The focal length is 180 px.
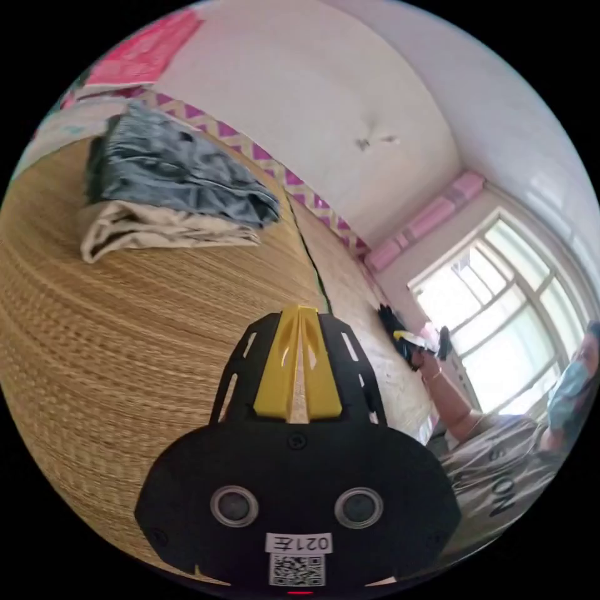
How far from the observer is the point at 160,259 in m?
0.25

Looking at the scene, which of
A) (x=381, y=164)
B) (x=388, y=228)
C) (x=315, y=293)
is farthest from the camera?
(x=388, y=228)

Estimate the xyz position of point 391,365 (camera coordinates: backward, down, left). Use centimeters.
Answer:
(-82.0, 34.3, -48.7)

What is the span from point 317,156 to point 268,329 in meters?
2.31

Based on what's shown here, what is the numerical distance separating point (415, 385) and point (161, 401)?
1.35 metres

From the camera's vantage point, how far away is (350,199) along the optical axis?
84.07 inches

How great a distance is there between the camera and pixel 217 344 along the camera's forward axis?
25.2cm

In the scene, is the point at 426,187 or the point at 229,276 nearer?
the point at 229,276

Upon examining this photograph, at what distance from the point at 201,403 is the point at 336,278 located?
93.5 cm

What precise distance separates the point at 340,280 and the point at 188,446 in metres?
1.06

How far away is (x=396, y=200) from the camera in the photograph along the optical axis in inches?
85.69

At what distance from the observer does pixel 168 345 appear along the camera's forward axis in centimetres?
19.5

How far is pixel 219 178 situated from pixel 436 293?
110.15 inches

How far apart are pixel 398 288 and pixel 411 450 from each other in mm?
2754

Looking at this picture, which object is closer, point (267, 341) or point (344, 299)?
point (267, 341)

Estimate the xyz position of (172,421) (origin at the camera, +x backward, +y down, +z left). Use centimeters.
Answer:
(-14.2, 13.9, 14.9)

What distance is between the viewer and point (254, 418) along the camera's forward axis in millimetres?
59

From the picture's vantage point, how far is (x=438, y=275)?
2084mm

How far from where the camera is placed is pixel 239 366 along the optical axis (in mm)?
77

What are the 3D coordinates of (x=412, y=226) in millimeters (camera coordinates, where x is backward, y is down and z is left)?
(-2242, -1138, -1704)

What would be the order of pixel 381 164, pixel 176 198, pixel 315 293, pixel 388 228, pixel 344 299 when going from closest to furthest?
1. pixel 176 198
2. pixel 315 293
3. pixel 344 299
4. pixel 381 164
5. pixel 388 228

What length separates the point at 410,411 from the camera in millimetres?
662

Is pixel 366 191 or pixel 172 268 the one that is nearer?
pixel 172 268
